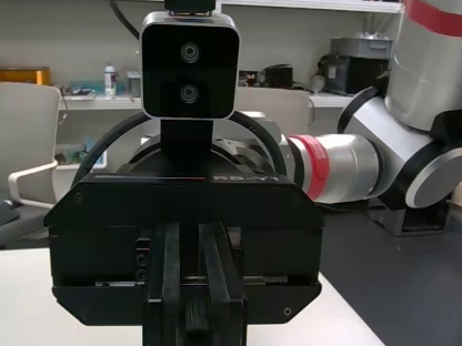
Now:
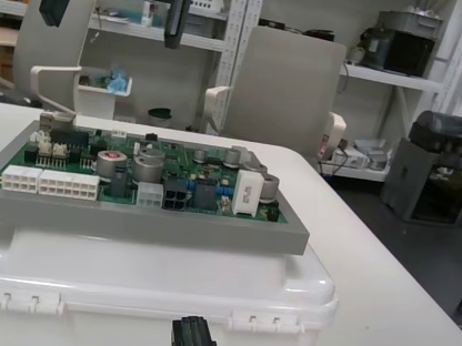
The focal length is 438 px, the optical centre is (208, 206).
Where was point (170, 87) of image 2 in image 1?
hidden
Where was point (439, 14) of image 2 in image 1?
[387, 35]
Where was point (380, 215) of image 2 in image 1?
[371, 234]
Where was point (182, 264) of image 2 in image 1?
out of view
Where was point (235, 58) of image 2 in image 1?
hidden
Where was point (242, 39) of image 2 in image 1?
hidden
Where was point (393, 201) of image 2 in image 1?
[381, 217]
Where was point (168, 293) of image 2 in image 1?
out of view
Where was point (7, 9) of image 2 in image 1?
out of view
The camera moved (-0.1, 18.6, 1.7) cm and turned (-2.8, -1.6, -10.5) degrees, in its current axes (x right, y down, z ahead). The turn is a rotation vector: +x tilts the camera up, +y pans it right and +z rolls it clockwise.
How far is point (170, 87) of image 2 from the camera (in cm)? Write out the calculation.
Match in image 1: hidden, so can't triangulate
Depth by eye ≈ 269.5 cm
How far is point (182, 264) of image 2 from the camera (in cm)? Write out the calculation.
Match in image 1: out of view, so can't triangulate
Depth by eye ≈ 25.6 cm
